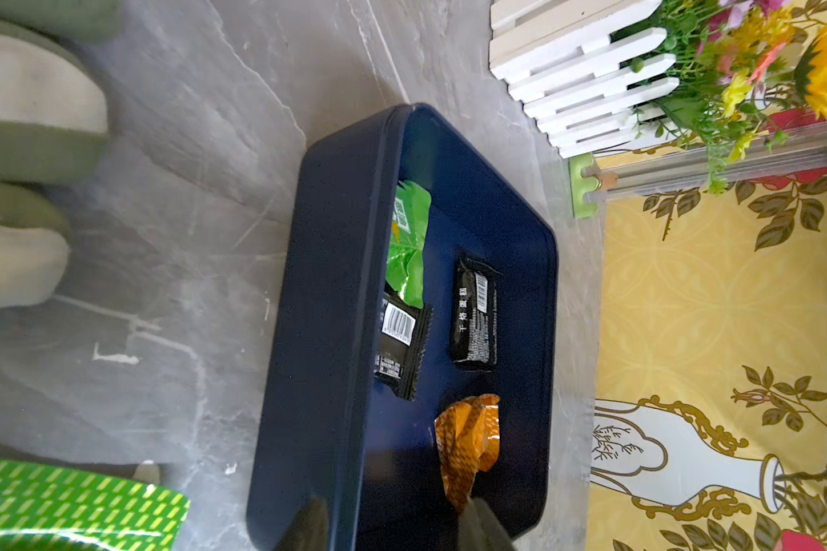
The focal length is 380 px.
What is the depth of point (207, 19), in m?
0.149
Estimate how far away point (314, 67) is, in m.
0.188
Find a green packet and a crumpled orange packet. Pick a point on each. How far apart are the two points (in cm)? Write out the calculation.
Green packet: at (406, 239), depth ≈ 20.2 cm
Crumpled orange packet: at (468, 441), depth ≈ 24.0 cm
Gap in the image plane ≈ 11.9 cm
Depth gap = 24.0 - 20.2 = 3.8 cm
Total distance = √(gap in the image plane² + depth gap²) = √(11.9² + 3.8²) = 12.5 cm
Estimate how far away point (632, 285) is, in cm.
64.4
